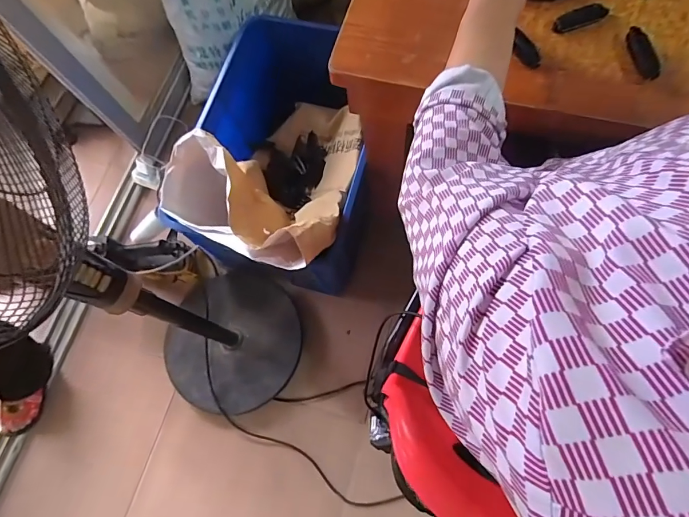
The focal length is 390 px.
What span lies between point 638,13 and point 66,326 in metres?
1.342

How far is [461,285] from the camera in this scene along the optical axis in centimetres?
22.8

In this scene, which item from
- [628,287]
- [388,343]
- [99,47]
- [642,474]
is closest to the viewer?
[642,474]

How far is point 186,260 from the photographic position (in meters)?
0.990

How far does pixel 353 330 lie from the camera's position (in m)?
1.020

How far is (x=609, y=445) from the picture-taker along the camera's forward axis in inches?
4.77

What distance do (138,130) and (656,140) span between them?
1181 millimetres

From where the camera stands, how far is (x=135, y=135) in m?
1.106

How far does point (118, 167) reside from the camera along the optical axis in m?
1.232

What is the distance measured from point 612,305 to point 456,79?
0.276 m

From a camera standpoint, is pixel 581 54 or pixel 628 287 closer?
pixel 628 287

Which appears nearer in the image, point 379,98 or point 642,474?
point 642,474

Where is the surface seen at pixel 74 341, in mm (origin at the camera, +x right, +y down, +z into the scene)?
(-713, 219, 1037)

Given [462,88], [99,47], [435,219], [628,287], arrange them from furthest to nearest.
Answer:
[99,47] > [462,88] > [435,219] > [628,287]

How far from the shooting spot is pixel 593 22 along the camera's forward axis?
53.7 cm

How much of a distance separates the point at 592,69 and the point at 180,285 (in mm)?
1008

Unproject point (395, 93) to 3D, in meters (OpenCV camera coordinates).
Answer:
(0.073, -0.239, 0.571)

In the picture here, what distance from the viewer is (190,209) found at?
33.91 inches

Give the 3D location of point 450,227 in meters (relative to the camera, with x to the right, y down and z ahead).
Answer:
(0.071, -0.021, 0.265)

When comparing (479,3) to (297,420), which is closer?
(479,3)

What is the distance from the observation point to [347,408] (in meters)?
0.972

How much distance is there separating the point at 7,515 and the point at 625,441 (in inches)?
52.40

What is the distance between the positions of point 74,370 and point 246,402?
474 millimetres
